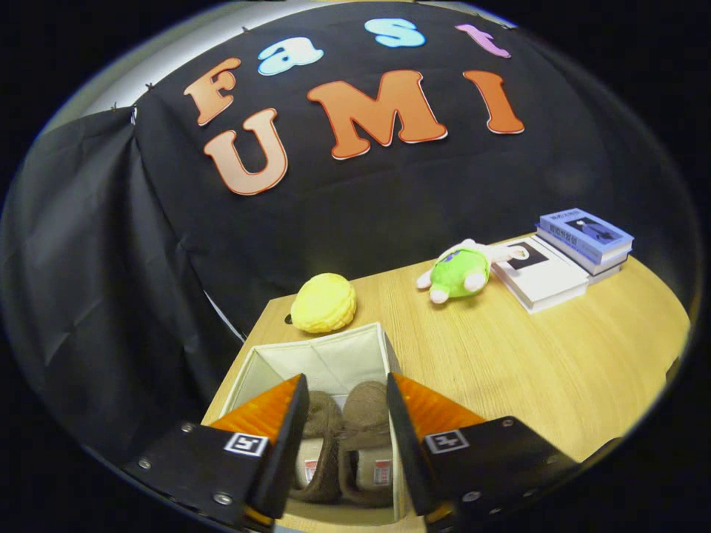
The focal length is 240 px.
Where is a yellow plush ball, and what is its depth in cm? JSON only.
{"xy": [324, 303], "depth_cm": 52.4}
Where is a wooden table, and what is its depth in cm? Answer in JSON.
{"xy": [532, 369], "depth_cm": 27.3}
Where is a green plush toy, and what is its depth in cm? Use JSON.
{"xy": [459, 272], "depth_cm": 44.6}
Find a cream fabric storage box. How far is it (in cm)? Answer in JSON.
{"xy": [341, 354], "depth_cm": 30.6}
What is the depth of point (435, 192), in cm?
67.9
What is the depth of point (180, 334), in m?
0.789
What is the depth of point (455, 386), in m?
0.315
